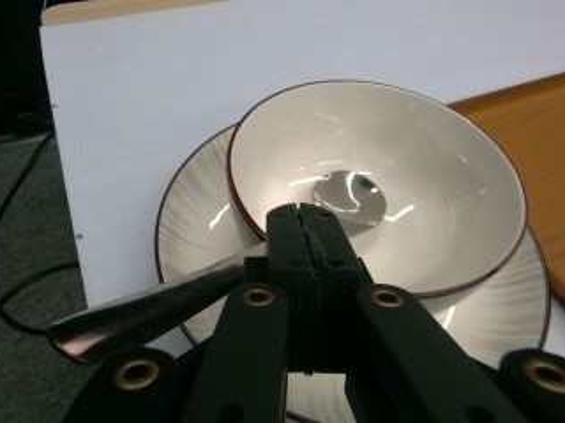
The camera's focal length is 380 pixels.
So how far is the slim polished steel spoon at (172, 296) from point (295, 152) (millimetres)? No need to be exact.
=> 116 mm.
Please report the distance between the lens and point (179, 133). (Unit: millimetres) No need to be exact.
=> 273 mm.
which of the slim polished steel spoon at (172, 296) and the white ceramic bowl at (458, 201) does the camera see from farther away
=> The white ceramic bowl.
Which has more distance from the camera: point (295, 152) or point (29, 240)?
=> Point (29, 240).
